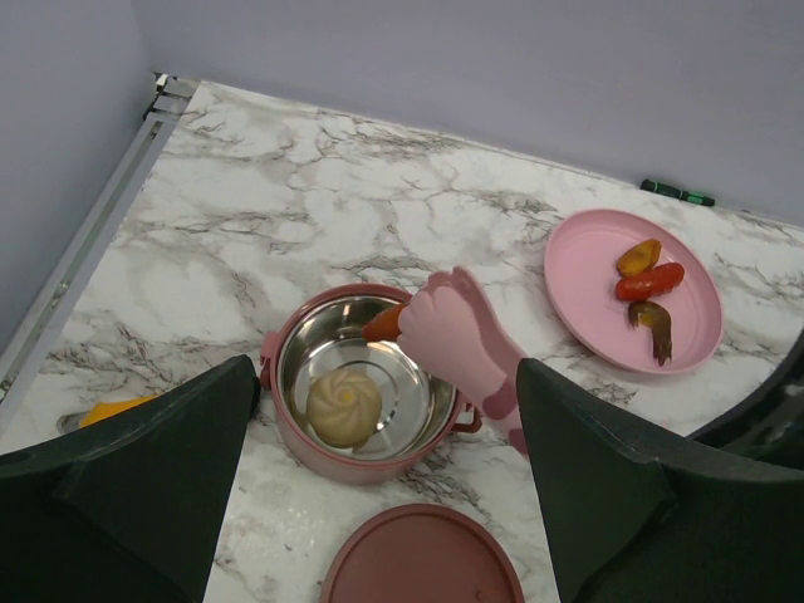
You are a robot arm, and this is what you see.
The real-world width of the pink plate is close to 200 millimetres.
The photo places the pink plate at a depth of 552 millimetres.
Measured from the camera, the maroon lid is 363 millimetres away.
